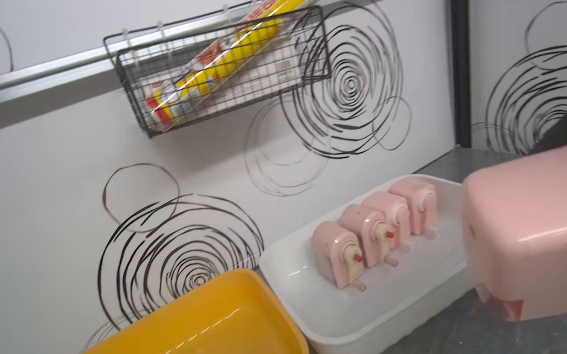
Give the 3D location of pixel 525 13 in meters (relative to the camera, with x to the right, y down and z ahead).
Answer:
(0.495, -0.309, 0.658)

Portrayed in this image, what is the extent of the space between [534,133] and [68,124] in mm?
933

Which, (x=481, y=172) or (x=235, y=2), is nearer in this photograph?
(x=481, y=172)

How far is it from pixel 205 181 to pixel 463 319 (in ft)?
1.523

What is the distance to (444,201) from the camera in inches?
21.32

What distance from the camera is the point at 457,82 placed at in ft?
2.638

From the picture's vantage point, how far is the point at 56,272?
50.1 cm

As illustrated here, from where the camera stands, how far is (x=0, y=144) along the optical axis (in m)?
0.454

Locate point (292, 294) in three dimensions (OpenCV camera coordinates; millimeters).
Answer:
(15, 186, 497)

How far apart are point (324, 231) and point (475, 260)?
0.315 metres

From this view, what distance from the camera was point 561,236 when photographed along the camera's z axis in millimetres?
130

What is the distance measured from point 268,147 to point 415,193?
291 mm

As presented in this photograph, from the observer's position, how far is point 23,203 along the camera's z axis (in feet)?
1.554

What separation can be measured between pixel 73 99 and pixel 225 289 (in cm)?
36.3

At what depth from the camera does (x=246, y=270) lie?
47.8 centimetres

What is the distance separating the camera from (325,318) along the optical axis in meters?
0.433

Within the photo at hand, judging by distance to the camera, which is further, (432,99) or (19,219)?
(432,99)

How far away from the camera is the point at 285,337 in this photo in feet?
1.296

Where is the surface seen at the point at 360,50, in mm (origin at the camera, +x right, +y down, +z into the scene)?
(167, -255, 695)

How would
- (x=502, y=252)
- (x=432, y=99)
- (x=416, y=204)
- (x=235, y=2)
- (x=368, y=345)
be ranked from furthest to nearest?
(x=432, y=99), (x=235, y=2), (x=416, y=204), (x=368, y=345), (x=502, y=252)

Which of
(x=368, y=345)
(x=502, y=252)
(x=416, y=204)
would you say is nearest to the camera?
(x=502, y=252)

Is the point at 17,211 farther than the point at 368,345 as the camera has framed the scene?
Yes

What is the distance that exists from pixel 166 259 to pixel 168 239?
1.41 inches
